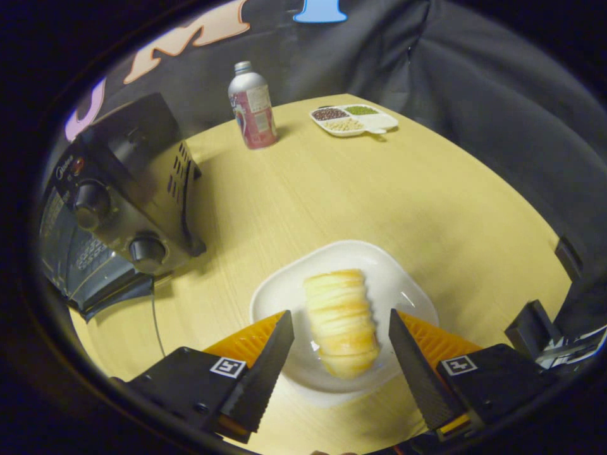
Depth of the white plate @ [404, 291] from the viewer? Report lengths in centimetres. Format: JSON
Answer: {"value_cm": 15.3}
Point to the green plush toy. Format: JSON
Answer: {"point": null}
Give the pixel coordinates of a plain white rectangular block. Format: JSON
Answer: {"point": null}
Locate the tabletop and estimate the distance from the camera (centimetres). Format: JSON
Answer: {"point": [379, 196], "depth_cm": 22.9}
Can you see a ridged bread roll? Format: JSON
Answer: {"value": true}
